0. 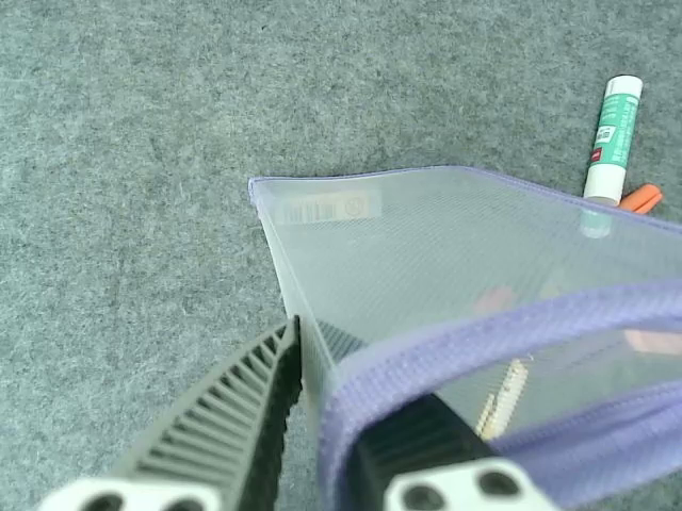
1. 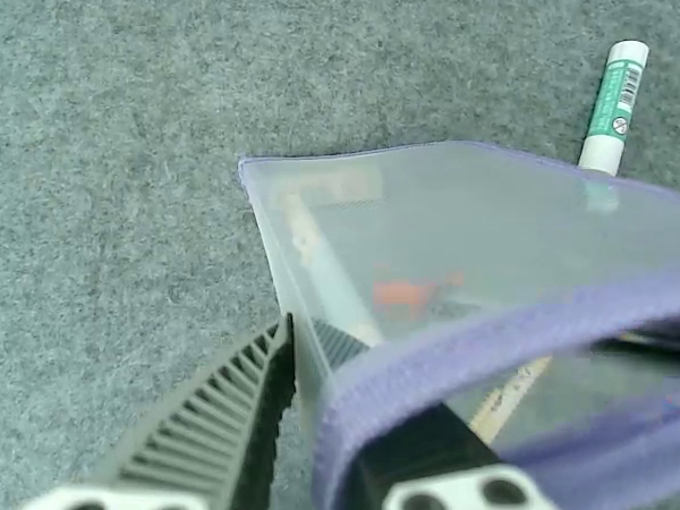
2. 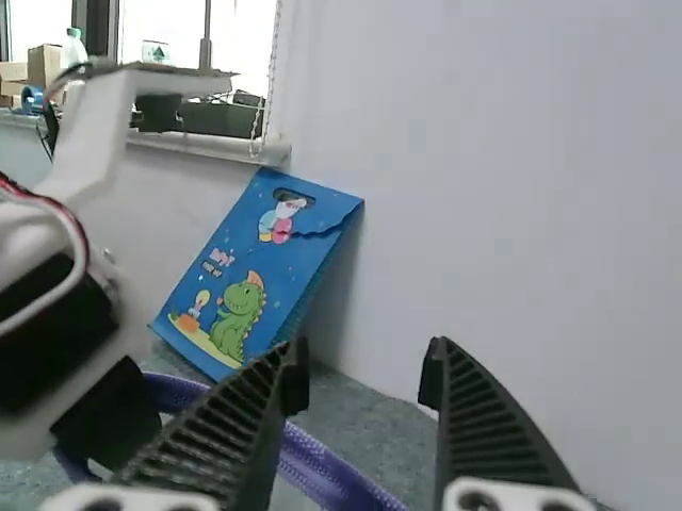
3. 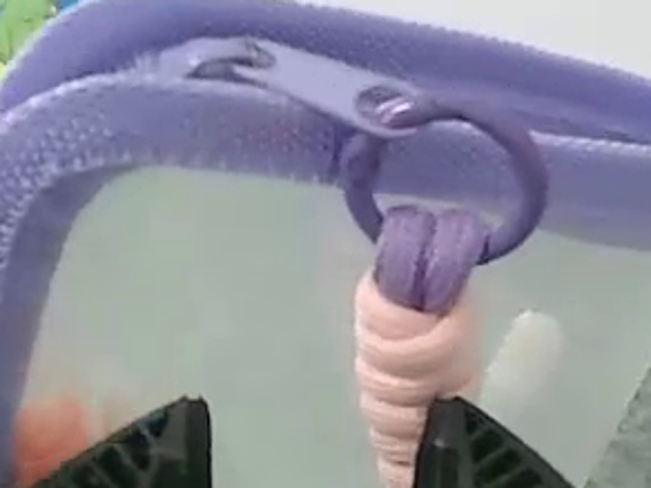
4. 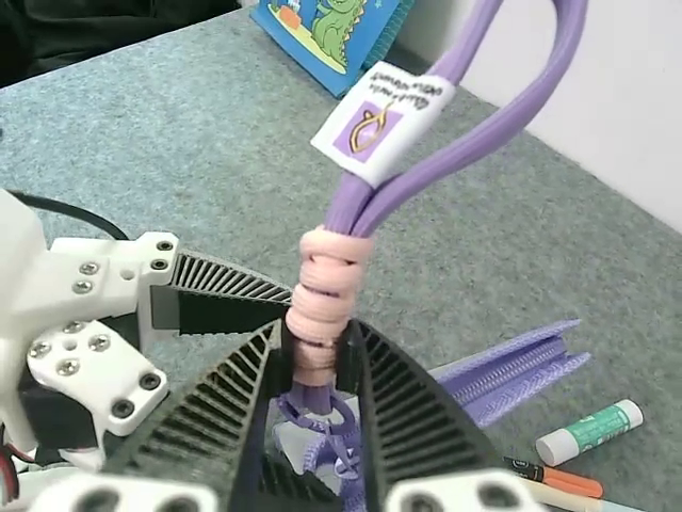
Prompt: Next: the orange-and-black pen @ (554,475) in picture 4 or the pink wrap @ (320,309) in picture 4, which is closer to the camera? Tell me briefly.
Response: It looks like the pink wrap is nearer.

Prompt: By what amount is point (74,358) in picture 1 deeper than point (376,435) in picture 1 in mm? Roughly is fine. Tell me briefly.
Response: That's about 166 mm.

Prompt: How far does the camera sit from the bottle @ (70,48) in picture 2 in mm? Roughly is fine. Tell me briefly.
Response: The depth is 1293 mm.

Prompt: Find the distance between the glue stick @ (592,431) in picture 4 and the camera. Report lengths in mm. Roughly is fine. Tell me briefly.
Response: Looks like 348 mm.

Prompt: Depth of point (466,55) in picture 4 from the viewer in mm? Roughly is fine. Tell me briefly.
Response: Looks like 111 mm.

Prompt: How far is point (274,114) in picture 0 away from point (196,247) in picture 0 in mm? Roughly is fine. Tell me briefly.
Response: ~93 mm

